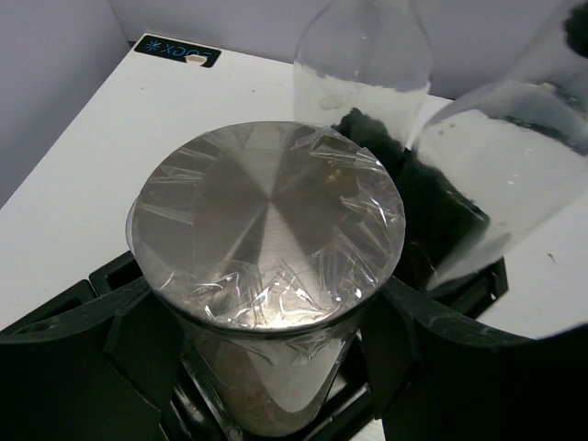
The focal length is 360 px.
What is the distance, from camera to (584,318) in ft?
0.955

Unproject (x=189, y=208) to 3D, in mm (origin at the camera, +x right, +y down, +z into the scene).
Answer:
(-24, -4, 89)

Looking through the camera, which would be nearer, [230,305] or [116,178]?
[230,305]

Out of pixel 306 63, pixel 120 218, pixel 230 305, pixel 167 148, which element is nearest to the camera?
pixel 230 305

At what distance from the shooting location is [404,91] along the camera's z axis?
0.538 feet

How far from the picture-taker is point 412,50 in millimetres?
151

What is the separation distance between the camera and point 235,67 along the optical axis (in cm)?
43.8

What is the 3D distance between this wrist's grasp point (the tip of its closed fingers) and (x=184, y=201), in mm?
67

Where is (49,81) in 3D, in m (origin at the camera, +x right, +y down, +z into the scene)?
(-0.266, -0.159, 0.398)

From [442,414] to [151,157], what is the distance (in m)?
0.368

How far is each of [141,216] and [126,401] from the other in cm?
4.4

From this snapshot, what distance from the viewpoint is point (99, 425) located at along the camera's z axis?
7.6 centimetres

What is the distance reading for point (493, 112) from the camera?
0.125 meters

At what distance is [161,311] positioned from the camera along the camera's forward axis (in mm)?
106

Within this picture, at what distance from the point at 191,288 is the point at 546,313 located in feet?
1.064

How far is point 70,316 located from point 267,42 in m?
0.429

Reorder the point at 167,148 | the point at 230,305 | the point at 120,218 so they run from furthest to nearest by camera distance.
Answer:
1. the point at 167,148
2. the point at 120,218
3. the point at 230,305

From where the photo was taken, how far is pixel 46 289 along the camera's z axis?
30.9 cm

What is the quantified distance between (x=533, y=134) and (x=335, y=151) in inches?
2.85

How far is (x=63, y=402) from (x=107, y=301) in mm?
33

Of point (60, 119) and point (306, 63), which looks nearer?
point (306, 63)

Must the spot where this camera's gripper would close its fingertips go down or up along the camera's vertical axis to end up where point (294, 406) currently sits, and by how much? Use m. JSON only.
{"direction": "down", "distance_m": 0.049}

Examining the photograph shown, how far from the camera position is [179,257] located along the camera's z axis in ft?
0.261

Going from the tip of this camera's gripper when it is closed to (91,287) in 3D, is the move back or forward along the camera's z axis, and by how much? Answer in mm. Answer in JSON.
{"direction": "forward", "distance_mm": 78}

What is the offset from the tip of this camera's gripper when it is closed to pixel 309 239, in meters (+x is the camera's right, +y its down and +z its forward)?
(0.010, -0.013, -0.067)

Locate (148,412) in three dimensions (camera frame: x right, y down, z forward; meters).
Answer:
(-0.038, 0.051, 0.097)
